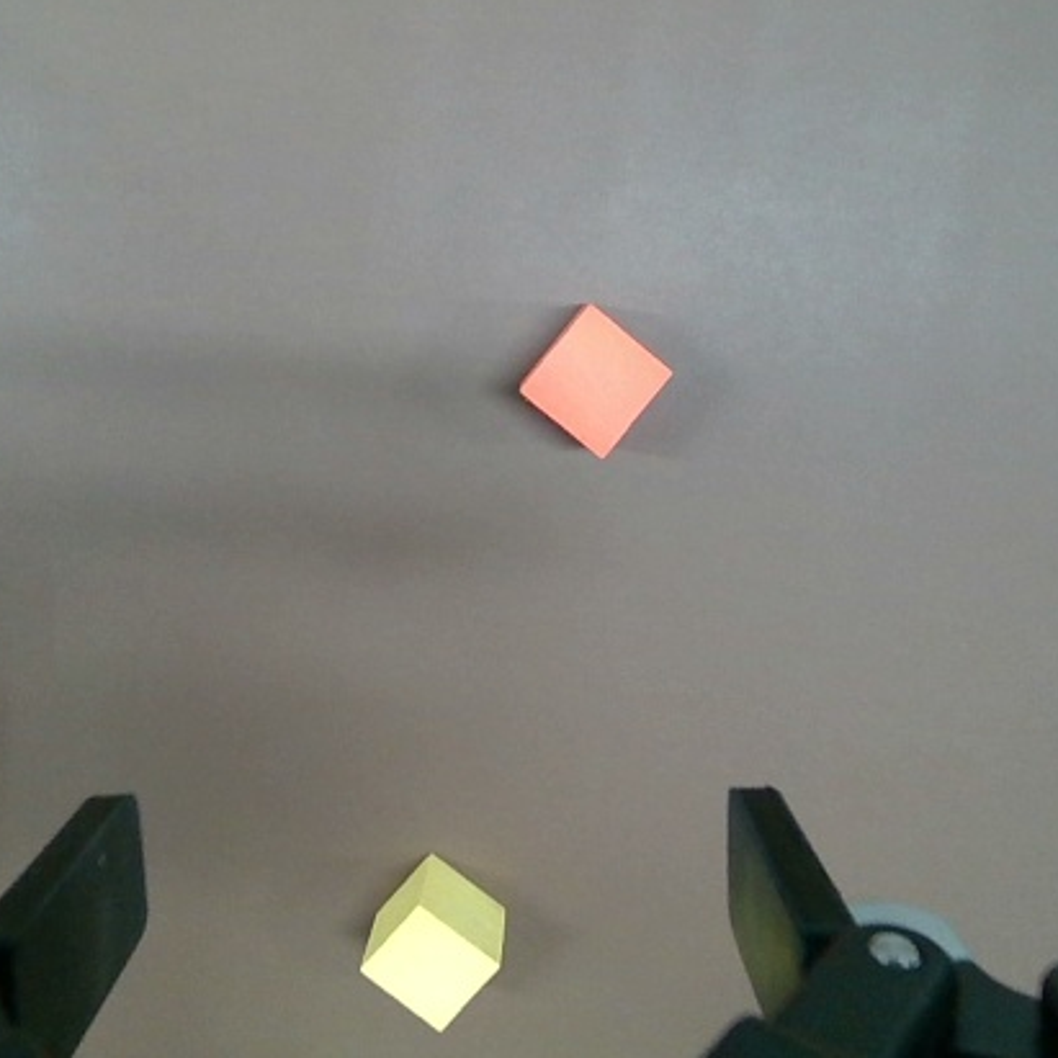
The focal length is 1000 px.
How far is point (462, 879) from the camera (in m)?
0.649
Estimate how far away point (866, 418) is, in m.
0.596
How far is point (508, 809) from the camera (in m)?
0.645
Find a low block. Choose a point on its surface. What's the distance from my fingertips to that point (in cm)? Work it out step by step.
Where the fingertips would meet: pixel (437, 806), depth ≈ 16.4 cm
Low block: pixel (436, 935), depth ≈ 60.1 cm
Ahead = object depth − fingertip depth = 60.1 − 16.4 = 43.7 cm
Right of the fingertips ≈ -3.0 cm
Down from the fingertips ≈ 23.9 cm
Straight-line distance = √(ahead² + right² + down²) = √(43.7² + (-3.0)² + 23.9²) = 49.9 cm
